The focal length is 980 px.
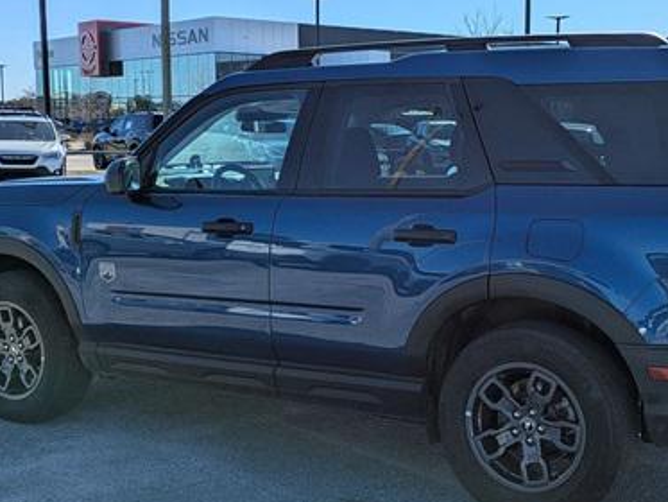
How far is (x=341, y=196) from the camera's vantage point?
4358 mm

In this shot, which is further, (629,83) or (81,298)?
(81,298)

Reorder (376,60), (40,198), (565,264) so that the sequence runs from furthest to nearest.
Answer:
(40,198) → (376,60) → (565,264)

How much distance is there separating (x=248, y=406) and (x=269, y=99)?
1874 millimetres

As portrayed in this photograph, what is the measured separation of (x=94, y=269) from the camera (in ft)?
16.8

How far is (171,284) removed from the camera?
483 cm

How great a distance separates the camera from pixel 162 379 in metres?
4.99

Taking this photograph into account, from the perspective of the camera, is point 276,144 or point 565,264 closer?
point 565,264

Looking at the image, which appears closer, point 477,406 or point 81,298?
point 477,406

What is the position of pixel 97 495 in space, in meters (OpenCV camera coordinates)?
(-1.03, 1.07, 4.38)

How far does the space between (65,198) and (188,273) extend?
3.18 ft

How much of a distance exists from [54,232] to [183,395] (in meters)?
1.30

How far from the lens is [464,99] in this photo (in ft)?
13.5

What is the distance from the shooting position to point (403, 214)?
13.6 feet

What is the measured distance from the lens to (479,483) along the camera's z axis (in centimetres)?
403

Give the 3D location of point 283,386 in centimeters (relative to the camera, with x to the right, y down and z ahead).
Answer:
(-23, 62, 454)

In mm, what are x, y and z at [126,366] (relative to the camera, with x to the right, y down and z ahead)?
(-1050, 589, 5099)

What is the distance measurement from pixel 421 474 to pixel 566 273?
1366 millimetres

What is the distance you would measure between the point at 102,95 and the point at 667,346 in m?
70.7

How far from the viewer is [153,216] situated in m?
4.92

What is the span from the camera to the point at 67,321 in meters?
5.40

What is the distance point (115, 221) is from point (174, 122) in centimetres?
58

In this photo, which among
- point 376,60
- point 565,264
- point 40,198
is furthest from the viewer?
point 40,198
